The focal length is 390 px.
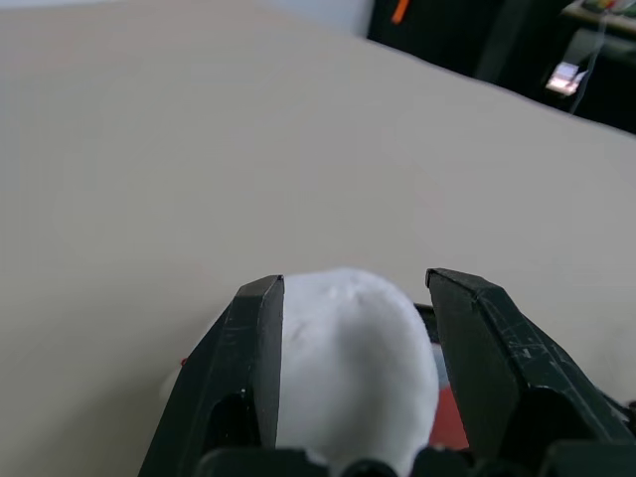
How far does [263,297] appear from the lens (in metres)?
0.079

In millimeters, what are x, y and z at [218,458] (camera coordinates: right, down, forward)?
(-14, 31, 55)

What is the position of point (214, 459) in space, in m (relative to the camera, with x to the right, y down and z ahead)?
(-0.015, 0.031, 0.054)

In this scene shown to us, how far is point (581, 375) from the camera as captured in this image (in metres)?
0.062

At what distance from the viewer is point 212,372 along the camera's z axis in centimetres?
6.3

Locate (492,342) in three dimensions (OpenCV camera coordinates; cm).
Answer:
(3.1, 1.8, 6.8)

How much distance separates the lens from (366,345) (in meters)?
0.110

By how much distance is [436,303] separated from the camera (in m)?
0.098

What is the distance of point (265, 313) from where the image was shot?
0.076 metres

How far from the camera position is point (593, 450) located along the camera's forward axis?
53mm

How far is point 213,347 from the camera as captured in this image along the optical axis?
0.222 ft

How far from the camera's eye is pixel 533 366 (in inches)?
2.45
